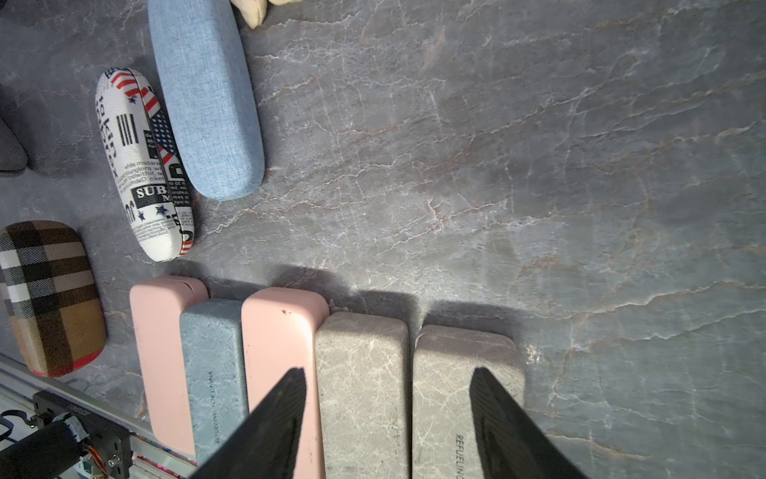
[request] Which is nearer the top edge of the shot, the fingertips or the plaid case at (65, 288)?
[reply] The plaid case at (65, 288).
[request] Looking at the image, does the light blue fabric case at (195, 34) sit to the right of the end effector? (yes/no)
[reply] No.
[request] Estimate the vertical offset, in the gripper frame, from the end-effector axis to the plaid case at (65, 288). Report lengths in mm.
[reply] 91 mm down.
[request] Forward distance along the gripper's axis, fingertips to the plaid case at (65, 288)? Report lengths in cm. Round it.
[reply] 17 cm.
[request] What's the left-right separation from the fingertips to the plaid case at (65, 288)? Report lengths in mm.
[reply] 346 mm left.
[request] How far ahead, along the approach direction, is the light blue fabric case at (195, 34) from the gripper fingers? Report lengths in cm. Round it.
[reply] 16 cm.
